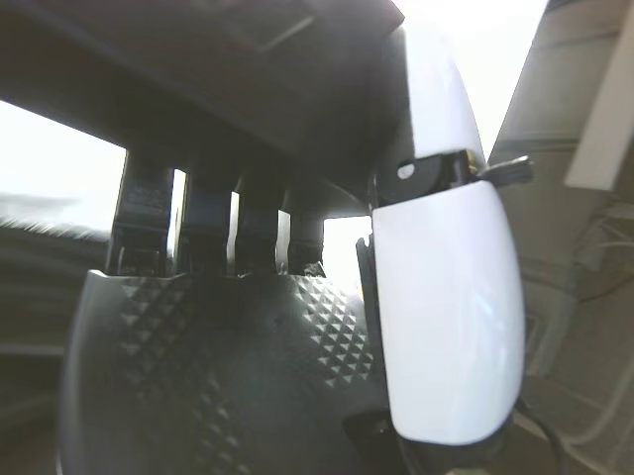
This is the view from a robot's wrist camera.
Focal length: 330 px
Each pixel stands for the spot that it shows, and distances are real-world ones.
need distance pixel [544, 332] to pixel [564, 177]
From pixel [544, 332] to pixel [564, 177] it is 75 cm.

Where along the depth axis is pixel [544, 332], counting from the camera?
The range from the camera to pixel [544, 332] is 161 cm.

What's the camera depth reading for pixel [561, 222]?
Pixel [561, 222] has a depth from the camera of 152 cm.

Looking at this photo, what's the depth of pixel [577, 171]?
In this image, the depth of pixel [577, 171] is roughly 146 cm.

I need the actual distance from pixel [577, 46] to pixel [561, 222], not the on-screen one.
The real-world distance between pixel [577, 46] and pixel [561, 222] is approximately 79 cm.

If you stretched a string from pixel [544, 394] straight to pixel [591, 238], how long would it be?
A string stretched from pixel [544, 394] to pixel [591, 238] would measure 80 cm.

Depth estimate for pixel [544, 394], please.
In camera coordinates, pixel [544, 394] has a depth of 163 cm.

